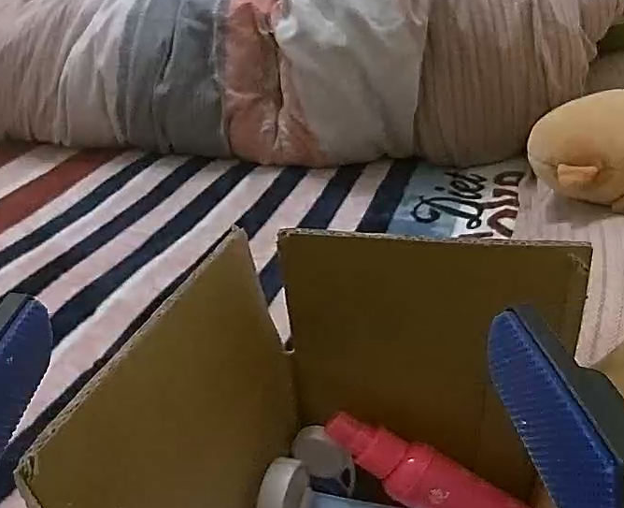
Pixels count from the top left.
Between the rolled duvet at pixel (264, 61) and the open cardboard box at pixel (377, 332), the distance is 51.7 cm.
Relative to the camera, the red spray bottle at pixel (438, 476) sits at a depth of 26.3 cm.
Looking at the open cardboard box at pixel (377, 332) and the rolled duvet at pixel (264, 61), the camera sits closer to the open cardboard box.
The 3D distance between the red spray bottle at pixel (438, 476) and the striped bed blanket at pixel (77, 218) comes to 52.6 cm.
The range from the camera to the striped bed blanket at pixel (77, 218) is 63.9 cm.
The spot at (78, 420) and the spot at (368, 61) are 53.0 cm apart.
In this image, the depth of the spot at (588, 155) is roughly 42.0 cm.
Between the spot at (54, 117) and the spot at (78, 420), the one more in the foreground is the spot at (78, 420).
